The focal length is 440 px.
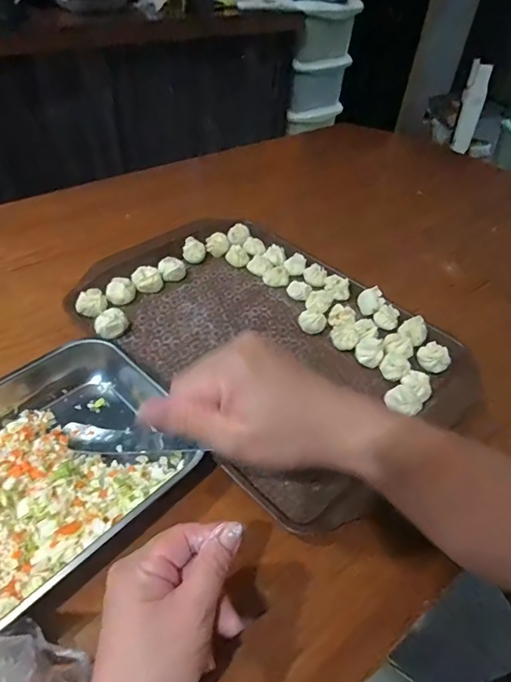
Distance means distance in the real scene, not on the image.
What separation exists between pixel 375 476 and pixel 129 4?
63.44 inches

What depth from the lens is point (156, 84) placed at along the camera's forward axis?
1.549 metres

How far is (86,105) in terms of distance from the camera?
1.435 metres

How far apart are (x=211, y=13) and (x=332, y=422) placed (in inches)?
67.19

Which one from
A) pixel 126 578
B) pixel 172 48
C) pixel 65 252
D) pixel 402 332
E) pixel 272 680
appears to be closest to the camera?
pixel 126 578

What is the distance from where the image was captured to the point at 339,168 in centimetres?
97.8

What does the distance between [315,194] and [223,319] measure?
24.84 inches

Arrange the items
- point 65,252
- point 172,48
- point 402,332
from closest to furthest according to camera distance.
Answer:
1. point 402,332
2. point 65,252
3. point 172,48

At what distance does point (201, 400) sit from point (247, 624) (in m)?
0.181

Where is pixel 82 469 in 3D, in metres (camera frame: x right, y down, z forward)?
(-0.143, 0.106, 0.364)

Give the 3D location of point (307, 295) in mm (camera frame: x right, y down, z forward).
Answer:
(64, -56, 542)

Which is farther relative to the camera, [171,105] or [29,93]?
[171,105]

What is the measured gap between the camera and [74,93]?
1396mm

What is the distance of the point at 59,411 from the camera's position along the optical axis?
0.419 metres

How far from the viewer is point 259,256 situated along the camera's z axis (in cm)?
58.9

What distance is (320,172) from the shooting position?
1.005 m

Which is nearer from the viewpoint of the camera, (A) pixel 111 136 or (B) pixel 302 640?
(B) pixel 302 640

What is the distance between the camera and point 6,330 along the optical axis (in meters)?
0.496

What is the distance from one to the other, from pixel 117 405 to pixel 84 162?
1.342 meters

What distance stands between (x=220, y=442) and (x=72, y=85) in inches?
59.94

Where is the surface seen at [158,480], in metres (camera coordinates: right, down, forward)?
(-0.079, 0.114, 0.360)

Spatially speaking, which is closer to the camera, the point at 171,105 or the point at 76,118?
the point at 76,118

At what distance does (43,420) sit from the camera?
16.04 inches
